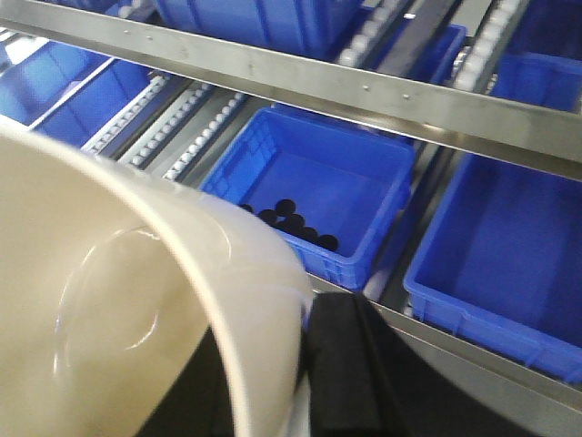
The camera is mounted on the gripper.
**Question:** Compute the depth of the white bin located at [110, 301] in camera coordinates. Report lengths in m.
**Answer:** 0.161 metres.

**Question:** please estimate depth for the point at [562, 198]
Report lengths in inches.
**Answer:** 40.3 inches.

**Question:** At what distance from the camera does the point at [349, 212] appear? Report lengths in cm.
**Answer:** 111.0 centimetres.

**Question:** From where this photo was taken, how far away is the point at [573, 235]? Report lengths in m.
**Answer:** 0.978 metres.

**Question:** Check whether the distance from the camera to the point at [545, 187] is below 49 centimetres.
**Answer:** No.

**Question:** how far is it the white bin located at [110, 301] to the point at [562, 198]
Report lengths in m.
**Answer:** 1.099 metres.

